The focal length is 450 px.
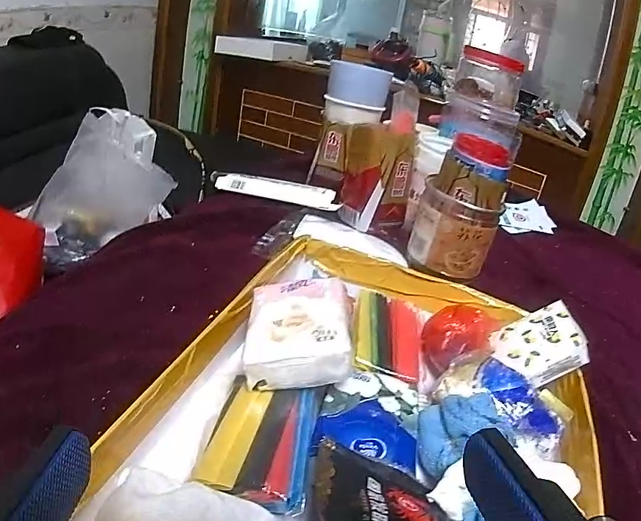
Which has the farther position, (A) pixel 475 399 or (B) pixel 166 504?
(A) pixel 475 399

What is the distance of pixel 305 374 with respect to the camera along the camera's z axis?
0.220 metres

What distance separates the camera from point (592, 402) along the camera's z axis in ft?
1.003

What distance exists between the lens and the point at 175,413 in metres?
0.210

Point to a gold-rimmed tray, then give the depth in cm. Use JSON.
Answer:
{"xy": [187, 362], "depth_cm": 21.6}

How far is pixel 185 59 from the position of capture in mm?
1539

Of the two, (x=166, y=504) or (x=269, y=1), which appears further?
(x=269, y=1)

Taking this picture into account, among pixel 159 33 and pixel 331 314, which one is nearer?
pixel 331 314

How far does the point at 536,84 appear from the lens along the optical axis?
3.972ft

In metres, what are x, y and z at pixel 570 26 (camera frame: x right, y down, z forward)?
(0.783, -0.731, 1.106)

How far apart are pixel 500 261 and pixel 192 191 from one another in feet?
2.675

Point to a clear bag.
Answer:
[108,181]

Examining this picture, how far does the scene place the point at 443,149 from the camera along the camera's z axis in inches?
18.49

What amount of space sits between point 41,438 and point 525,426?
0.875 ft

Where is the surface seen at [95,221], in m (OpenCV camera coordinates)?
(-0.461, -0.087, 0.851)

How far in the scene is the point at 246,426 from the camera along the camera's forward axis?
20.4 centimetres

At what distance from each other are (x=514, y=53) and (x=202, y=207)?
120.1cm

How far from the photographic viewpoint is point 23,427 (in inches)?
7.29

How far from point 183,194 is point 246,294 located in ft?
2.864
